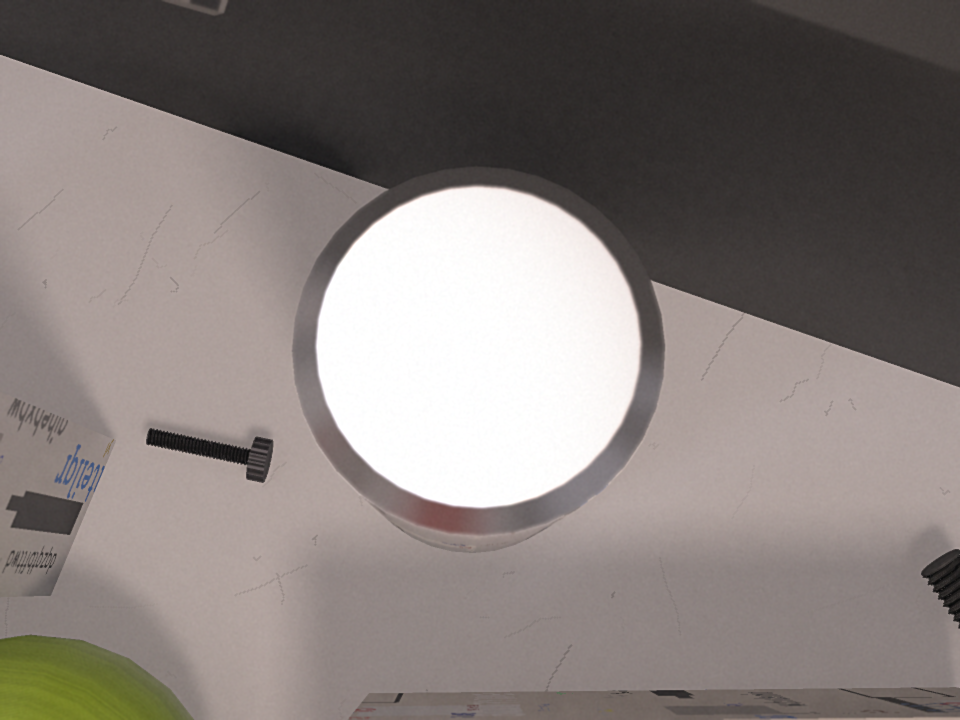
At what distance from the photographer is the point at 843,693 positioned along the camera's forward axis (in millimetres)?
338

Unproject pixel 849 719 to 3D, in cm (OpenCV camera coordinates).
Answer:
(6.3, 6.1, 27.7)

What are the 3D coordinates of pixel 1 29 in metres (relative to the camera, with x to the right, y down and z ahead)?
(-0.102, -0.070, 0.347)

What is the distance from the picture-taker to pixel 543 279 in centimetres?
23.0

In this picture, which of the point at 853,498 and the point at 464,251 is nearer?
the point at 464,251

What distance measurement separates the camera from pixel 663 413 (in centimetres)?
36.3

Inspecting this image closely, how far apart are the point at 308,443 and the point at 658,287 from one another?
8.5 centimetres

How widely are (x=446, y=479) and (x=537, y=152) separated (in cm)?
9.0

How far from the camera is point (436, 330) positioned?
0.23 m

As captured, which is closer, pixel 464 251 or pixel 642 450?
pixel 464 251

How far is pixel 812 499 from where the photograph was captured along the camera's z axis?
36.0 cm

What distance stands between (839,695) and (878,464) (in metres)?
0.06

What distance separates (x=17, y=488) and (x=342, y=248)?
0.10 m

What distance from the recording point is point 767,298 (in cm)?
34.5

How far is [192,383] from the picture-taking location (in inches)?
14.25

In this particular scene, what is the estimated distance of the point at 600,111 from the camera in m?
0.26

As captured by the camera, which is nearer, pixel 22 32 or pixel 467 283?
pixel 467 283
